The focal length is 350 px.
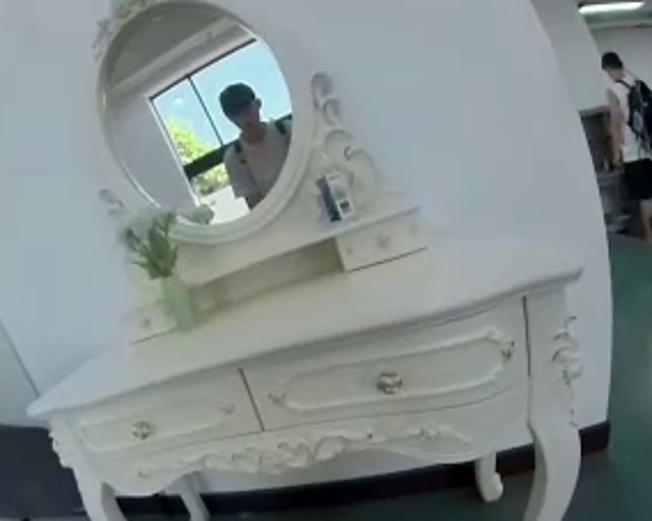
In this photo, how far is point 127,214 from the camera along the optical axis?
80.5 centimetres

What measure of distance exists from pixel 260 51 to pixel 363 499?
1265 millimetres

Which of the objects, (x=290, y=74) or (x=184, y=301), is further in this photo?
(x=290, y=74)

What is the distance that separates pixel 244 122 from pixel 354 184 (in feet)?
0.95

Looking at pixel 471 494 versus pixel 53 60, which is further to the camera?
pixel 471 494

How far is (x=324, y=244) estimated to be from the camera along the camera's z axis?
0.78m

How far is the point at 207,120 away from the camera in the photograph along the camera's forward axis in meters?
0.84

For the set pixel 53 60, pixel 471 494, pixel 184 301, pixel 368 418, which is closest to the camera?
pixel 368 418

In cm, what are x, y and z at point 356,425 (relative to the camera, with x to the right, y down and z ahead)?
(5.8, 23.3, 49.6)

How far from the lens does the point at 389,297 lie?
52.9 cm

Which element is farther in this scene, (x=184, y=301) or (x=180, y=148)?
(x=180, y=148)

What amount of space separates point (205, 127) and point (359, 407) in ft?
2.35

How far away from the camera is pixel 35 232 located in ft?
2.68

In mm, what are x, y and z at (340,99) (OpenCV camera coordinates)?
(48, -350, 814)

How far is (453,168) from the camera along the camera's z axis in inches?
33.24

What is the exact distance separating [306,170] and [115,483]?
789 millimetres

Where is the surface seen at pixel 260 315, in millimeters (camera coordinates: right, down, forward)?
(-115, 98, 636)

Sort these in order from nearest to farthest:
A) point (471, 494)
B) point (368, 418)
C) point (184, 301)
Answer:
1. point (368, 418)
2. point (184, 301)
3. point (471, 494)

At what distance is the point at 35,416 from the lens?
46.4 cm

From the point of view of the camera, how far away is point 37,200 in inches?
31.70

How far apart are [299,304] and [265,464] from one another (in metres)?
0.28

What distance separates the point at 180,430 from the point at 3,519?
2.817 feet

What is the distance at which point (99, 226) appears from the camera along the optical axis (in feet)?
2.69
